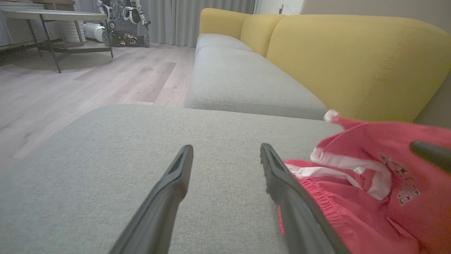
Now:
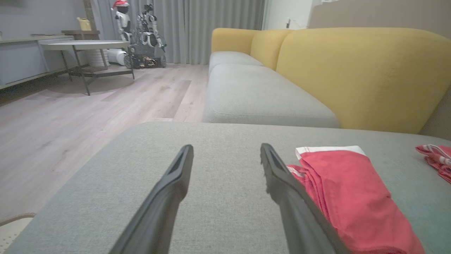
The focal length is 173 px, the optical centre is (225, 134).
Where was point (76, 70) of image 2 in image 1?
[46, 44]
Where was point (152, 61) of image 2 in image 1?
[134, 39]
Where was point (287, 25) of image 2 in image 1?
[280, 10]
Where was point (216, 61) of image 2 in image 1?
[203, 43]
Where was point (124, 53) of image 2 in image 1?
[102, 28]
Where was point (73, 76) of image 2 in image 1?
[43, 51]
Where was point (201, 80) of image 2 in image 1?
[187, 64]
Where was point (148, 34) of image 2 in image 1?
[130, 9]
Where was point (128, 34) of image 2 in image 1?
[108, 8]
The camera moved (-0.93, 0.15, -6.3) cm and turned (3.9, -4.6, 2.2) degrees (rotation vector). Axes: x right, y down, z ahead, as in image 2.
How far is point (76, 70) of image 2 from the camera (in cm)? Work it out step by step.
Match in image 1: (46, 44)
Lens distortion: too large to triangulate
Depth by eye ≈ 210.4 cm
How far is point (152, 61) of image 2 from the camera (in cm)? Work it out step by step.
Match in image 1: (134, 39)
Lens distortion: small
Without the rotation = (134, 39) rotated by (-3.9, 4.6, -2.2) degrees = (151, 60)
Parallax in x = 151 - 152 = -1 px, too small to triangulate
Depth by eye ≈ 293.9 cm
